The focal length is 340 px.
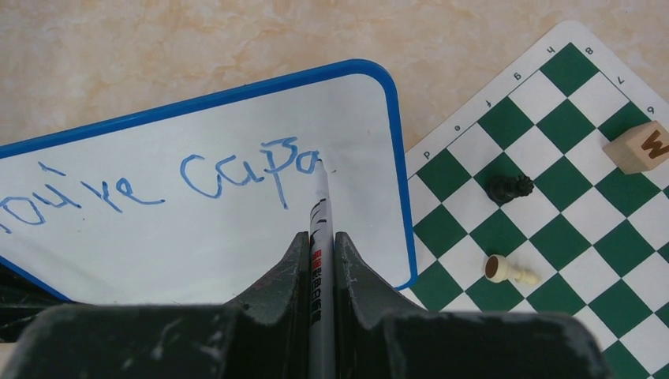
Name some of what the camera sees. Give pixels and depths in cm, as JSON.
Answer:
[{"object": "board", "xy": [197, 245], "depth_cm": 25.1}, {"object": "wooden cube", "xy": [637, 146], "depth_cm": 27.1}, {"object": "white marker", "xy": [319, 201], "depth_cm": 15.2}]

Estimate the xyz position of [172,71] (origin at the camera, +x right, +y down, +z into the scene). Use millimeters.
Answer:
(-176, -130, 366)

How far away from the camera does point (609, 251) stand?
0.296m

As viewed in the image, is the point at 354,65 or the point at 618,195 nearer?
the point at 354,65

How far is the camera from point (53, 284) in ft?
0.906

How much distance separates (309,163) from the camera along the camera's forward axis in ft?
0.661

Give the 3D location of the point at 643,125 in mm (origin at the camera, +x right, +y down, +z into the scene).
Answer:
(254, -54, 277)

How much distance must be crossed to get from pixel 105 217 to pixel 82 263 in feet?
0.211

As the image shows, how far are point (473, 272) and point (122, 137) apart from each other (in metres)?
0.292

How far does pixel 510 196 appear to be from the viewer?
0.277 m

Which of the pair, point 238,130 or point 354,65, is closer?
point 354,65

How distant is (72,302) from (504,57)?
1.473ft

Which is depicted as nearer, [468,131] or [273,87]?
[273,87]

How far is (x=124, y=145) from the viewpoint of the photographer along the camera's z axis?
0.614 feet

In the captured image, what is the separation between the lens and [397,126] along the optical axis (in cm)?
18.2

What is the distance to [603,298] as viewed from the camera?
29.5 cm

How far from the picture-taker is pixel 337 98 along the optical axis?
171mm

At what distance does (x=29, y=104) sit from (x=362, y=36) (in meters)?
0.387
